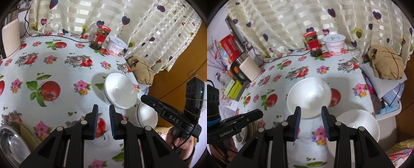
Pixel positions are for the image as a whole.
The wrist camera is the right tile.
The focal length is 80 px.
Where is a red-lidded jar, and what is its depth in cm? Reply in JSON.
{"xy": [313, 43], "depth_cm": 34.5}
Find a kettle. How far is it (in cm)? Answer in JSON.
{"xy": [246, 69], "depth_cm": 41.2}
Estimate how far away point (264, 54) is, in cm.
51.8
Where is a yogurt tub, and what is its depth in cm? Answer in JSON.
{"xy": [335, 45], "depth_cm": 31.4}
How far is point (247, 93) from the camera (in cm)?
44.8
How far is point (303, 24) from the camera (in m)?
0.350
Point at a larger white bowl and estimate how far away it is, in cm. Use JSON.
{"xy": [309, 98], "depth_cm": 22.0}
